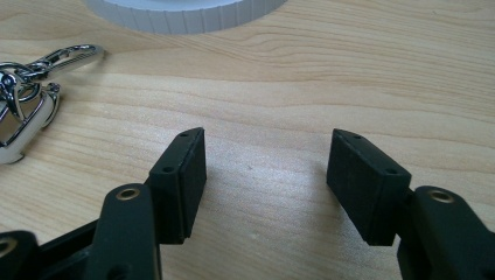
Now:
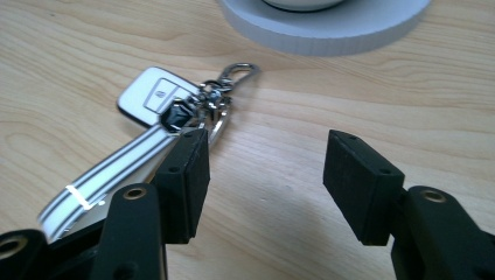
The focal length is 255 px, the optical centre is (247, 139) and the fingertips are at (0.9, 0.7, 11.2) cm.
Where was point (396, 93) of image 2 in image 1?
[258, 69]
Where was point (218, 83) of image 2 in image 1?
[26, 67]
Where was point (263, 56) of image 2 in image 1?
[116, 37]
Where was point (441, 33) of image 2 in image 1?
[311, 6]
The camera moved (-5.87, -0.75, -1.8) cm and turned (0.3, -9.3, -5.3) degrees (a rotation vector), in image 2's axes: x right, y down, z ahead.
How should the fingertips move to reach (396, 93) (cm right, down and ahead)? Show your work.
Match in image 1: (258, 69)
Lens distortion: small
Corrected for the turn = (258, 69) rotated by (-0.3, 9.3, 5.3) degrees = (307, 72)
Shift in x = 307 − 396 = -89 px
Pixels from centre = 307 − 247 = 60 px
Depth = (focal length × move right − pixels from centre × move ahead) / shift = (255 × (-5.87) − 60 × (-1.8)) / (-89) = (-1496.85 − (-108)) / (-89) = -1388.85 / (-89) = 15.6 cm
Right of the camera = (x − centre x) × depth / focal length = (396 − 247) × 15.6 / 255 = 9.1 cm
Down from the camera = (y − centre y) × depth / focal length = (93 − 139) × 15.6 / 255 = -2.8 cm
From the fingertips = (right, down, depth) − fingertips = (9.1, -2.8, 15.6) − (0.9, 0.7, 11.2) = (8.2, -3.5, 4.4) cm
Between the fingers? no
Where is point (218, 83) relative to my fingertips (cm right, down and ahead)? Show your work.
Match in image 1: (26, 67)
Lens distortion: small
Corrected for the turn = (26, 67) rotated by (-0.3, 9.3, 5.3) degrees = (97, 60)
Shift in x = 97 − 218 = -121 px
Pixels from centre = 97 − 247 = -150 px
Depth = (focal length × move right − pixels from centre × move ahead) / shift = (255 × (-5.87) − (-150) × (-1.8)) / (-121) = (-1496.85 − 270) / (-121) = -1766.85 / (-121) = 14.6 cm
Right of the camera = (x − centre x) × depth / focal length = (218 − 247) × 14.6 / 255 = -1.7 cm
Down from the camera = (y − centre y) × depth / focal length = (83 − 139) × 14.6 / 255 = -3.2 cm
From the fingertips = (right, down, depth) − fingertips = (-1.7, -3.2, 14.6) − (0.9, 0.7, 11.2) = (-2.6, -3.9, 3.4) cm
Between the fingers? no
